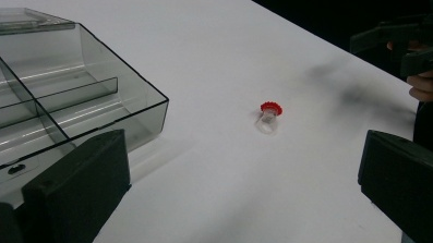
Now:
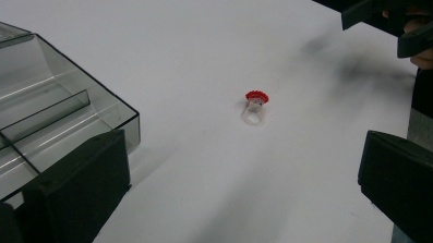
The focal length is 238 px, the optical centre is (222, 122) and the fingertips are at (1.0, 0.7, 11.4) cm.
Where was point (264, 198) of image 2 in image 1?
[275, 202]
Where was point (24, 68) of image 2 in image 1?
[59, 54]
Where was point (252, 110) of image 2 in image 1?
[265, 120]
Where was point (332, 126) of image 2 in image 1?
[337, 144]
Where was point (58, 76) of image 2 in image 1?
[89, 65]
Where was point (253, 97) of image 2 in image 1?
[268, 107]
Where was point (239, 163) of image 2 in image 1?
[252, 166]
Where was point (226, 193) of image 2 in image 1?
[238, 192]
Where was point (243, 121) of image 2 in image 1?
[257, 129]
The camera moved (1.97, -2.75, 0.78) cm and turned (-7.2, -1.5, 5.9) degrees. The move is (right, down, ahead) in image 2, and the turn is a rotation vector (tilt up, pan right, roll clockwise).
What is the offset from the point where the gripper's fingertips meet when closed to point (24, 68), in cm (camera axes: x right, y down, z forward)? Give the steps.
In image 1: (59, 54)
Lens distortion: small
With the camera's turn undone = (59, 54) rotated by (7.2, 1.5, -5.9) degrees = (54, 39)
Parallax in x = 54 − 24 = 30 px
Pixels from centre = 54 − 222 = -168 px
Depth = (focal length × move right − pixels from centre × move ahead) / parallax = (238 × 1.97 − (-168) × 0.78) / 30 = (468.86 − (-131.04)) / 30 = 599.9 / 30 = 20.0 cm
Right of the camera ≈ -16.9 cm
Down from the camera ≈ -4.6 cm
From the fingertips = (right, down, depth) − fingertips = (-16.9, -4.6, 20.0) − (1.0, 0.7, 11.4) = (-17.9, -5.3, 8.6) cm
Between the fingers? no
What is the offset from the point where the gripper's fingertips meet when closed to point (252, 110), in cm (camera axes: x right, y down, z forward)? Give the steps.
In image 1: (265, 120)
Lens distortion: small
With the camera's turn undone = (265, 120) rotated by (7.2, 1.5, -5.9) degrees = (270, 85)
Parallax in y = 85 − 110 = -25 px
Pixels from centre = 85 − 122 = -37 px
Depth = (focal length × move down − pixels from centre × move ahead) / parallax = (238 × (-2.75) − (-37) × 0.78) / (-25) = (-654.5 − (-28.86)) / (-25) = -625.64 / (-25) = 25.0 cm
Right of the camera = (x − centre x) × depth / focal length = (252 − 222) × 25.0 / 238 = 3.2 cm
Down from the camera = (y − centre y) × depth / focal length = (110 − 122) × 25.0 / 238 = -1.3 cm
From the fingertips = (right, down, depth) − fingertips = (3.2, -1.3, 25.0) − (1.0, 0.7, 11.4) = (2.2, -2.0, 13.6) cm
Between the fingers? no
